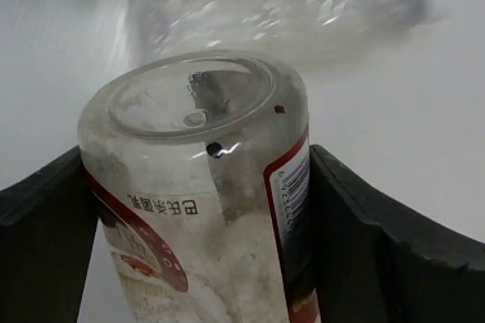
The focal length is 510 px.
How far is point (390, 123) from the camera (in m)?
0.382
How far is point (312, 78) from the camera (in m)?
0.364
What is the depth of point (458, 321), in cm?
5.2
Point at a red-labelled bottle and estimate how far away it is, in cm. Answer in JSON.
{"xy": [211, 224], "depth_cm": 11.1}
